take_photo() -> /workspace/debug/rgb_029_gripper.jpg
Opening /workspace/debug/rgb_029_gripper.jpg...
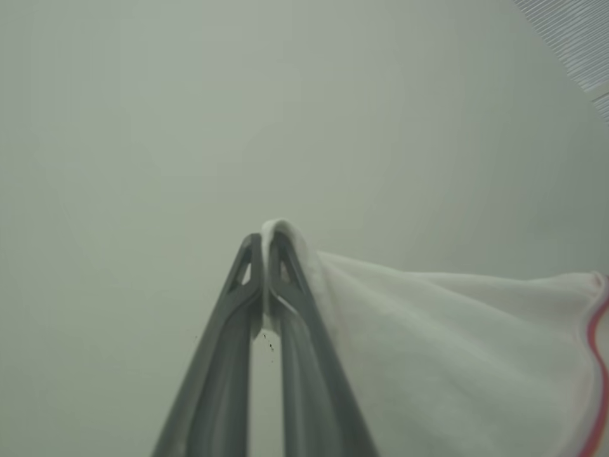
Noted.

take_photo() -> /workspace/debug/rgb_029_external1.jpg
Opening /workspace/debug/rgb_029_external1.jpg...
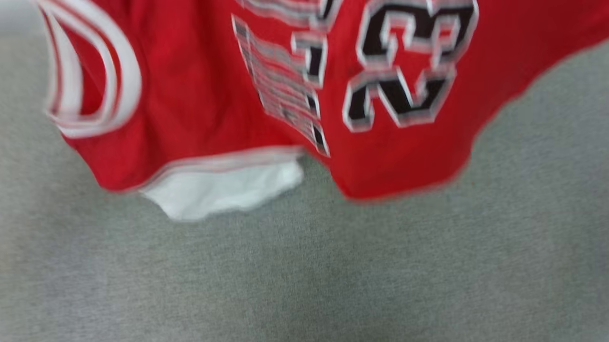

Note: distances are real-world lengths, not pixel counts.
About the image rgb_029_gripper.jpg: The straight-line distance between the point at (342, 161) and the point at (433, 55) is 0.29 m.
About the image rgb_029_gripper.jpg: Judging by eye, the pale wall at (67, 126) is 0.44 m from the camera.
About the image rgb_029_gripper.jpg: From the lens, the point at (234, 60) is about 0.49 m away.
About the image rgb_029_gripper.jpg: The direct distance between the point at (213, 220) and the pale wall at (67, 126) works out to 0.27 m.
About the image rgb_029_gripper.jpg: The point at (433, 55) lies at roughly 0.57 m from the camera.
